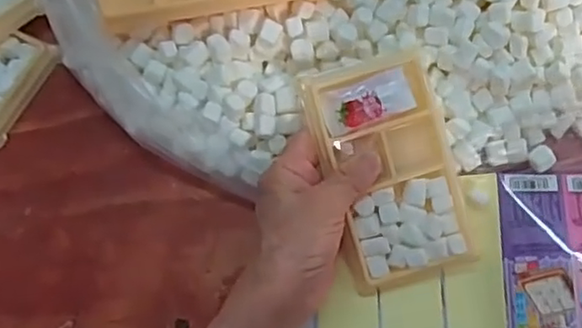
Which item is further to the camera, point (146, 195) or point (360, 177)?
point (146, 195)

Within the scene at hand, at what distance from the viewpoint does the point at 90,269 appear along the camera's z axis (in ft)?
1.378

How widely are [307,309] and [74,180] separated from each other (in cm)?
19.0

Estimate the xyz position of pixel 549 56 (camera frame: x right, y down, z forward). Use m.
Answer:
(0.165, -0.069, 0.375)

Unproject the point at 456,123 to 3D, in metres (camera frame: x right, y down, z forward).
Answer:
(0.105, -0.026, 0.383)

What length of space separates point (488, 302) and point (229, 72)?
0.718 feet

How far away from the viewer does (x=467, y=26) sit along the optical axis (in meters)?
0.383

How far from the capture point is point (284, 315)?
33.1 cm

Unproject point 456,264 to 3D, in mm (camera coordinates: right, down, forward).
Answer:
(105, 64, 381)

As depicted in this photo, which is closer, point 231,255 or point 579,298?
point 579,298

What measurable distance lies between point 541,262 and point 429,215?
0.075m

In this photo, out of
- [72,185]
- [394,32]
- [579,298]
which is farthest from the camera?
[72,185]

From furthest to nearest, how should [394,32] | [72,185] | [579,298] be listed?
[72,185]
[394,32]
[579,298]

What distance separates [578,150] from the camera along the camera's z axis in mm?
386

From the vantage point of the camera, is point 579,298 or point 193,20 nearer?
point 579,298

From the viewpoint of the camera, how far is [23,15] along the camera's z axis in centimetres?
45.2

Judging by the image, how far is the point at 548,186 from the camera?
0.376m

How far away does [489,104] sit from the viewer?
0.382 meters

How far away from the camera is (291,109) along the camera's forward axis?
15.50 inches

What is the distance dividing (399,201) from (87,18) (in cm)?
22.0

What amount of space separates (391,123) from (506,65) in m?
0.081

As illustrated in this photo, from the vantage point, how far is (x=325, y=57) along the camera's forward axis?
0.392 metres

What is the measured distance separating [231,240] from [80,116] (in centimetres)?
13.3
